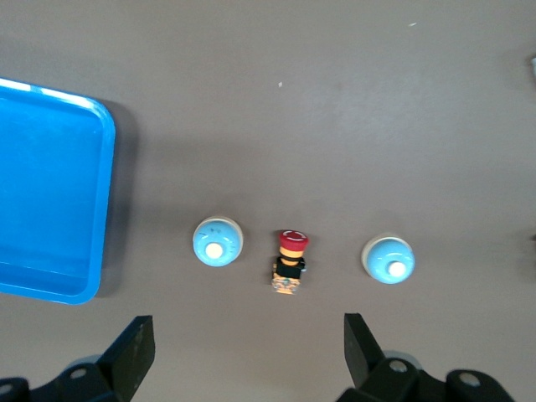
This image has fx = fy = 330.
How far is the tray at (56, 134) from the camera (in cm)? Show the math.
True size ≈ 26.2 cm
Edges: (57, 91), (57, 301)
Apparent size = 301 − 91 = 210 px
Distance from the camera = focal length × true size / apparent size = 330 × 26.2 / 210 = 41.2 cm
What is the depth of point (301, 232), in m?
0.430
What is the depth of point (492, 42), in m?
0.378
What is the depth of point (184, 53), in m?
0.379
